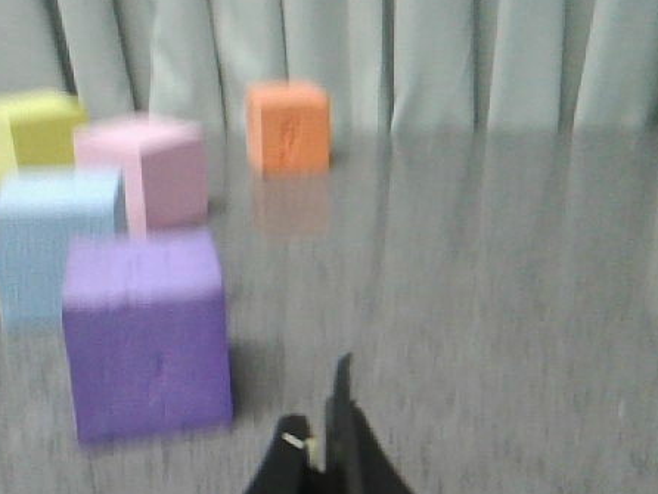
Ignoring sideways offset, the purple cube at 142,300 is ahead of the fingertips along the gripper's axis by 14.3 cm.
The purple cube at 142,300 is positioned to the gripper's left.
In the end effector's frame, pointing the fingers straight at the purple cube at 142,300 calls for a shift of 6.4 cm left and 3.2 cm down.
